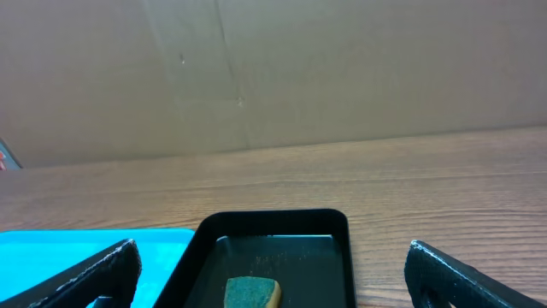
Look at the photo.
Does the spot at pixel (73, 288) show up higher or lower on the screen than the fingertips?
The spot at pixel (73, 288) is lower in the image.

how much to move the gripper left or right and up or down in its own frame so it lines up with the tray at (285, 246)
The sideways and vertical offset from the gripper's axis to the tray at (285, 246) is 17 mm right and 182 mm down.

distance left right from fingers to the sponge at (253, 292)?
17 mm left to line up with the sponge at (253, 292).

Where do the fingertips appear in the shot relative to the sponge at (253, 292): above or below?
In the shot, the fingertips are above the sponge at (253, 292).

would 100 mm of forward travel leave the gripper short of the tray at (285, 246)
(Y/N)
Y

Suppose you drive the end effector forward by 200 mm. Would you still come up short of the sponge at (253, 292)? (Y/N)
N

